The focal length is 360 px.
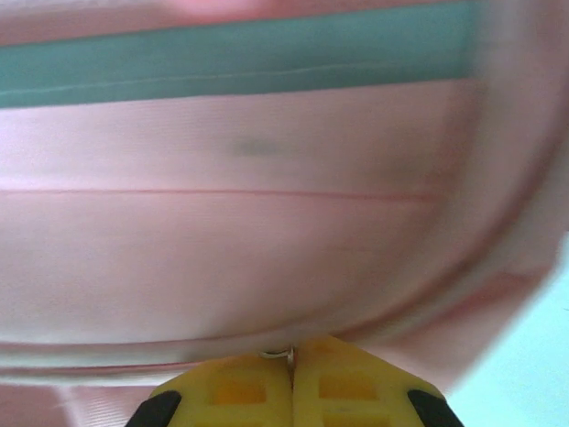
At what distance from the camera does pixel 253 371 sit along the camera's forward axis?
0.232ft

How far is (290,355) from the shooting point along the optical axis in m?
0.08

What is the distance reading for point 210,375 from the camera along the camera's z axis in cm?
6.9

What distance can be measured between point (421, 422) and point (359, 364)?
0.062ft

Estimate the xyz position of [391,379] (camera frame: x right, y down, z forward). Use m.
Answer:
(0.020, 0.030, 0.065)

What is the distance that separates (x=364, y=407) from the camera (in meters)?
0.06

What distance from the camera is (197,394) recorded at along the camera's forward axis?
63mm

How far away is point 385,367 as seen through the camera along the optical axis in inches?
2.73

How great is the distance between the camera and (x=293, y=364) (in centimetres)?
7.4

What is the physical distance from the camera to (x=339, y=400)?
62 millimetres

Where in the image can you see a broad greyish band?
[229,69]

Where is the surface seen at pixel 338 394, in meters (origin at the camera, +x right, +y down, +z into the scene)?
(0.011, 0.036, 0.070)
